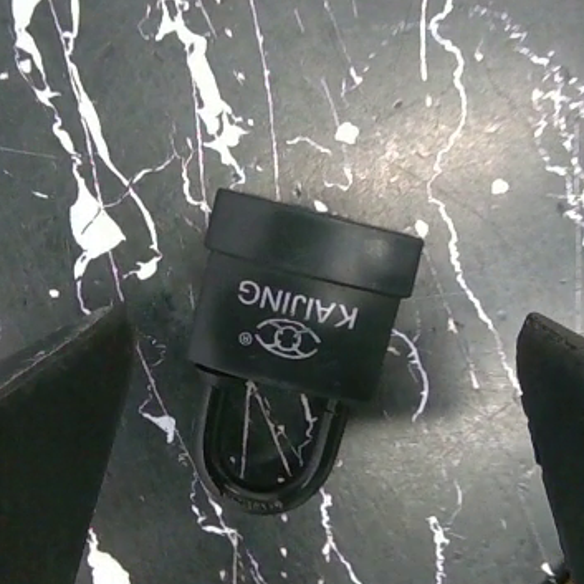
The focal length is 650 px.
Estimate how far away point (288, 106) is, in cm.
19.4
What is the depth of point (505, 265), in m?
0.197
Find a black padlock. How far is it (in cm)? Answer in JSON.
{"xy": [305, 287], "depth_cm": 16.8}
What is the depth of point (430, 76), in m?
0.195
